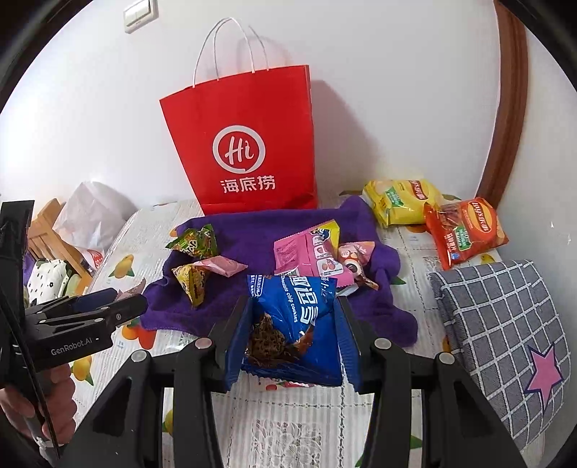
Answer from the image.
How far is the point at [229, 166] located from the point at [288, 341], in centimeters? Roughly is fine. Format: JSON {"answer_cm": 30}
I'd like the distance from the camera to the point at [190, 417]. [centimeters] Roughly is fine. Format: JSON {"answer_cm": 4}
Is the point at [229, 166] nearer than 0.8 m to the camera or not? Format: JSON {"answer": true}
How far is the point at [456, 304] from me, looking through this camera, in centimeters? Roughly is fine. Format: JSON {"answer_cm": 23}
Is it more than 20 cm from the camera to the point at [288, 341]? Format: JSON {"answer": false}
